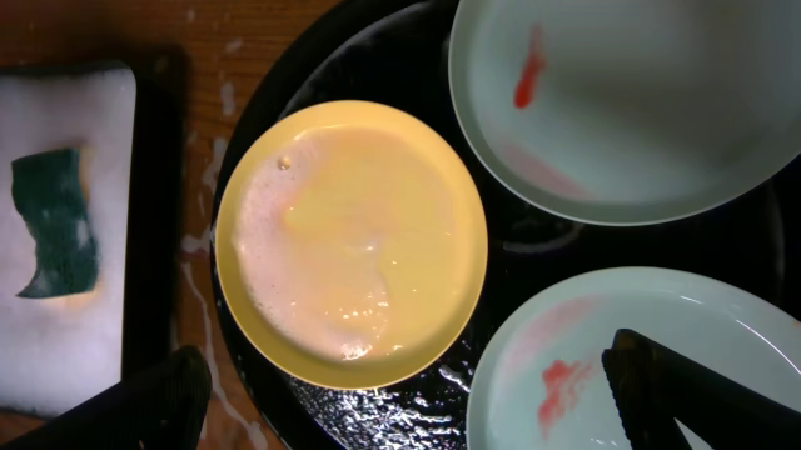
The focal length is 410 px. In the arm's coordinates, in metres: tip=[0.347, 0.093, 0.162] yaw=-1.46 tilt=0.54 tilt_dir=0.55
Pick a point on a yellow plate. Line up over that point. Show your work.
Yellow plate: at (323, 373)
Where the gripper would land: (462, 295)
Offset right in the image ~ -0.091 m
Offset up in the image ~ -0.054 m
Image right, in the arm's axes = (cos(yaw), sin(yaw)) = (cos(-1.46), sin(-1.46)) = (0.111, -0.994)
Image up, in the arm's axes = (-sin(yaw), cos(yaw)) = (0.994, 0.111)
Move = offset right * image right + offset up * image up = -0.091 * (0.111, -0.994) + (-0.054) * (0.994, 0.111) = (-0.064, 0.084) m
Target = tip + move = (0.347, 0.093) + (-0.064, 0.084) = (0.283, 0.177) m
Distance to move = sqrt((-0.064)**2 + 0.084**2) = 0.106 m
Lined up before moving (within 0.02 m)? 0.106 >= 0.02, so no
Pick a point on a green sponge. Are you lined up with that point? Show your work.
Green sponge: at (45, 188)
Where the gripper would land: (462, 295)
Offset right in the image ~ -0.317 m
Offset up in the image ~ 0.073 m
Image right, in the arm's axes = (cos(yaw), sin(yaw)) = (cos(-1.46), sin(-1.46)) = (0.111, -0.994)
Image up, in the arm's axes = (-sin(yaw), cos(yaw)) = (0.994, 0.111)
Move = offset right * image right + offset up * image up = -0.317 * (0.111, -0.994) + 0.073 * (0.994, 0.111) = (0.037, 0.323) m
Target = tip + move = (0.347, 0.093) + (0.037, 0.323) = (0.384, 0.416) m
Distance to move = sqrt(0.037**2 + 0.323**2) = 0.325 m
Lined up (within 0.02 m)? 0.325 >= 0.02, so no
